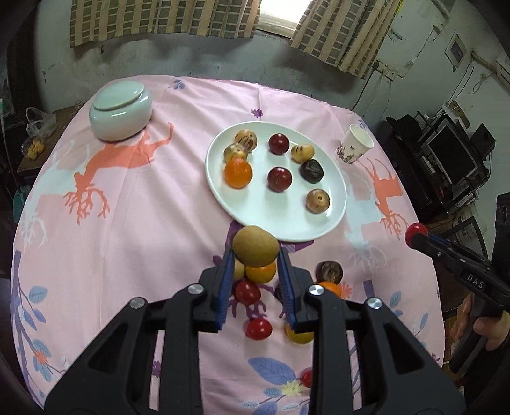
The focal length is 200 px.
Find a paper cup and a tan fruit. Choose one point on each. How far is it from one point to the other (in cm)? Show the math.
Paper cup: pixel (356, 141), depth ≈ 37.2 cm
Tan fruit: pixel (254, 245), depth ≈ 11.3 cm
Offset across the image ≈ 27.3 cm
Depth offset = 37.2 − 11.3 = 25.9 cm
Distance = √(offset across the image² + depth offset²) = √(27.3² + 25.9²) = 37.6 cm
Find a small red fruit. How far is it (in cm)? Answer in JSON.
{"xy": [259, 329], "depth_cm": 20.0}
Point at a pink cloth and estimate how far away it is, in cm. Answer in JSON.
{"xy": [124, 221], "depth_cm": 23.7}
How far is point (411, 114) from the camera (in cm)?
106.1
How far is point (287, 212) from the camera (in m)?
0.317
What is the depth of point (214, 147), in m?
0.317
